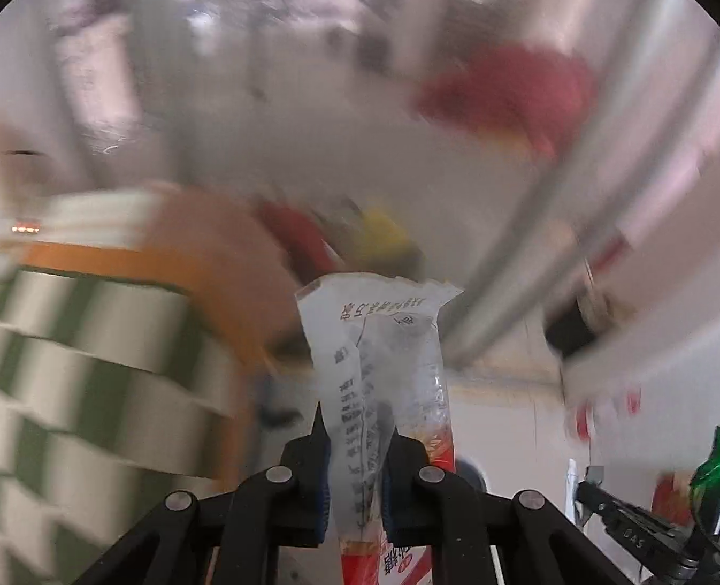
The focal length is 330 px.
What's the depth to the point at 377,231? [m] 0.570
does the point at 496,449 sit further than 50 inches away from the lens no
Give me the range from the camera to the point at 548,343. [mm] 1234
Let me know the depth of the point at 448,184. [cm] 46.5
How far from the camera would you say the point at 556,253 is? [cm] 58.9
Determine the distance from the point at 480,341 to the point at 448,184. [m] 0.603
